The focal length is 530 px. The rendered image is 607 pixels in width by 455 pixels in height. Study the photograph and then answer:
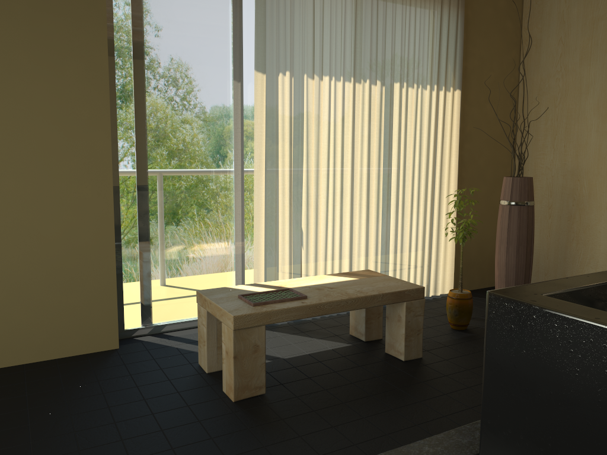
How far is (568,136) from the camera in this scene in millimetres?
4058

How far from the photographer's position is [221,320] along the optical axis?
2437mm

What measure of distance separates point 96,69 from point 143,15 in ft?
1.60

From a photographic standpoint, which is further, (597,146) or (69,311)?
(597,146)

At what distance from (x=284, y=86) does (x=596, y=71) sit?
91.6 inches

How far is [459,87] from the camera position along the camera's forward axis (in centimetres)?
405

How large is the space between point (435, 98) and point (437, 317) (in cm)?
163

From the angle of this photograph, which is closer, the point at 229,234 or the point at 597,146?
the point at 229,234

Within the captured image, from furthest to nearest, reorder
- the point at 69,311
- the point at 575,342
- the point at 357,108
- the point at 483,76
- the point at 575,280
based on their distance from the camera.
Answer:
the point at 483,76 → the point at 357,108 → the point at 69,311 → the point at 575,280 → the point at 575,342

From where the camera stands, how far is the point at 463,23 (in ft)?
13.1

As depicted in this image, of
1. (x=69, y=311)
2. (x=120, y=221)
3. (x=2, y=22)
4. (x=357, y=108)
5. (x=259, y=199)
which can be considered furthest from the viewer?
(x=357, y=108)

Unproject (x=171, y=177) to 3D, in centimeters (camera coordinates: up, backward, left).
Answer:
(26, -324, 81)

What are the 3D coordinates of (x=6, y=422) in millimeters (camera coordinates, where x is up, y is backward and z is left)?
(-840, -2178, 1232)

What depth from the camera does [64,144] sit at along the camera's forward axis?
2774mm

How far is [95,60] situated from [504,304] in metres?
2.43

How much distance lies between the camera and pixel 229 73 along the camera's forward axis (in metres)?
3.35

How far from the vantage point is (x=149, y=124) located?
3.14 m

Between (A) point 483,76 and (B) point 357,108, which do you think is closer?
(B) point 357,108

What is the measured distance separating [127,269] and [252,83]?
4.69 ft

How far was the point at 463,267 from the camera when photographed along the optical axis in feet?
14.2

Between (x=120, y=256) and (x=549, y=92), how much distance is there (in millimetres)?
3452

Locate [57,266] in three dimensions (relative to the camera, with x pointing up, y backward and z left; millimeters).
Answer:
(-251, -2818, 1317)

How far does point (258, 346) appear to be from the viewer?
94.3 inches
